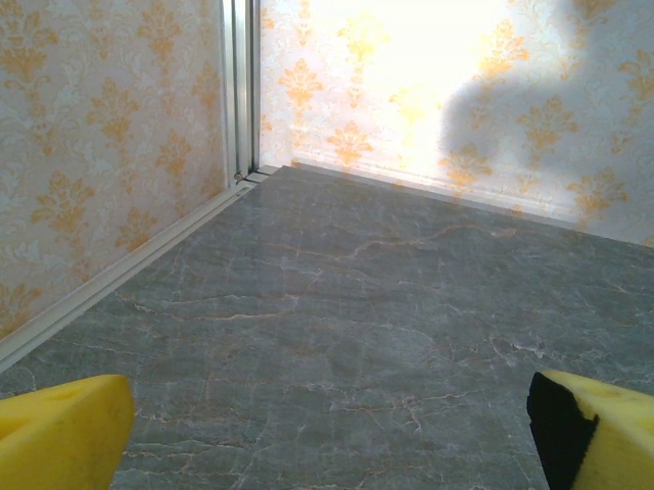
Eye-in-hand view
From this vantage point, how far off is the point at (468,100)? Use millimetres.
440
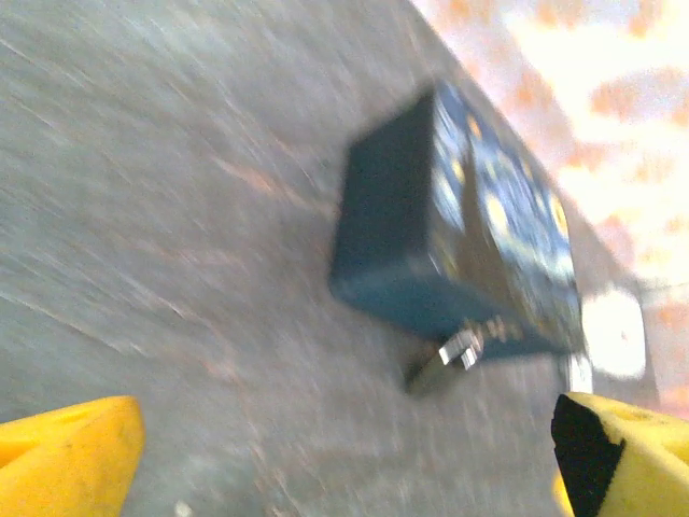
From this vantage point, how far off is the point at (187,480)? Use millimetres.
165
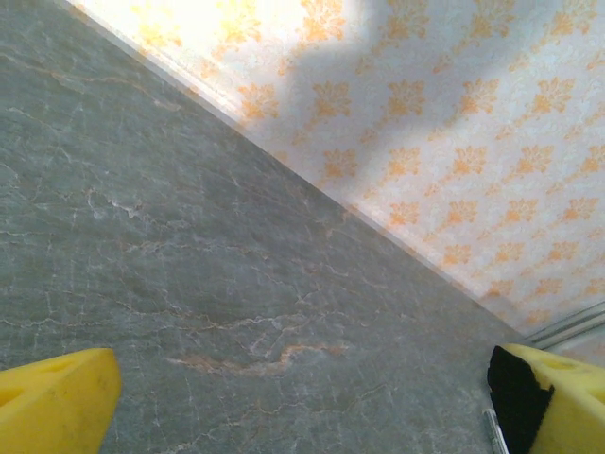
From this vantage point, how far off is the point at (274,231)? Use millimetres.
391
